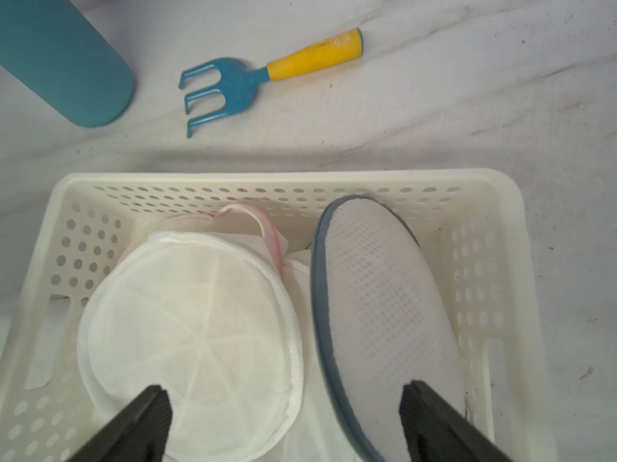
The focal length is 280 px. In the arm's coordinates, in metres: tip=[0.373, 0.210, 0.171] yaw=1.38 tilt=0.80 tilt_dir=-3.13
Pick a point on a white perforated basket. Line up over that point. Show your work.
White perforated basket: at (276, 177)
Spot straight below the gripper: (312, 368)
Gap right in the image: about -0.019 m
Gap up in the image: about 0.118 m
Image right, in the arm's axes = (cos(yaw), sin(yaw)) = (cos(1.38), sin(1.38)) = (0.190, 0.982)
Image up, in the arm's axes = (-sin(yaw), cos(yaw)) = (-0.982, 0.190)
Move = gap right * image right + gap up * image up = -0.019 * (0.190, 0.982) + 0.118 * (-0.982, 0.190) = (-0.119, 0.004) m
Goal = tip + move = (0.373, 0.210) + (-0.119, 0.004) = (0.254, 0.214) m
Distance to move = sqrt((-0.119)^2 + 0.004^2) = 0.119 m
Lined up already (within 0.02 m)? 0.119 >= 0.02, so no
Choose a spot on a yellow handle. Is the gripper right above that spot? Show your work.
Yellow handle: at (315, 56)
Spot straight below the gripper: (312, 368)
Gap right in the image: about 0.008 m
Gap up in the image: about 0.275 m
Image right, in the arm's axes = (cos(yaw), sin(yaw)) = (cos(1.38), sin(1.38)) = (0.190, 0.982)
Image up, in the arm's axes = (-sin(yaw), cos(yaw)) = (-0.982, 0.190)
Move = gap right * image right + gap up * image up = 0.008 * (0.190, 0.982) + 0.275 * (-0.982, 0.190) = (-0.269, 0.060) m
Goal = tip + move = (0.373, 0.210) + (-0.269, 0.060) = (0.104, 0.270) m
Distance to move = sqrt((-0.269)^2 + 0.060^2) = 0.276 m
Lined up (within 0.02 m)? 0.276 >= 0.02, so no
